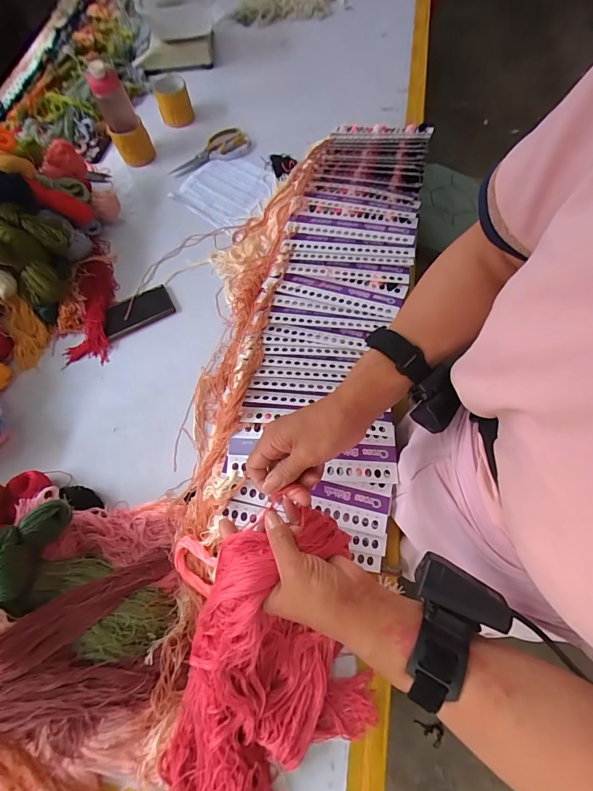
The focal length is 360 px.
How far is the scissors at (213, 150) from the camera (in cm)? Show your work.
Opposite edges: (170, 172), (251, 144)
True size across the view ≈ 23.0 cm
Apparent size = √((251 - 170)² + (172 - 144)²) = 86 px
Distance = focal length · true size / apparent size = 360 · 23.0 / 86 = 96.3 cm
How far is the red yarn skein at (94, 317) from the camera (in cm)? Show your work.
Opposite edges: (97, 256), (81, 359)
True size across the view ≈ 21.7 cm
Apparent size = √((97 - 81)² + (359 - 256)²) = 104 px
Distance = focal length · true size / apparent size = 360 · 21.7 / 104 = 75.1 cm
